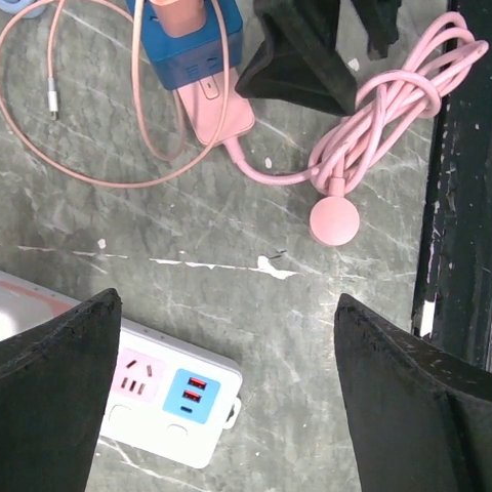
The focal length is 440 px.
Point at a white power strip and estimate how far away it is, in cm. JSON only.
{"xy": [172, 407], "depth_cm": 31.7}
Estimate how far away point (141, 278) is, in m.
0.342
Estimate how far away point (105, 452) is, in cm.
34.4
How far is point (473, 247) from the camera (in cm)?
37.0
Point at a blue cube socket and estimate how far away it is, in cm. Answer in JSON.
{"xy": [194, 390], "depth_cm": 31.8}
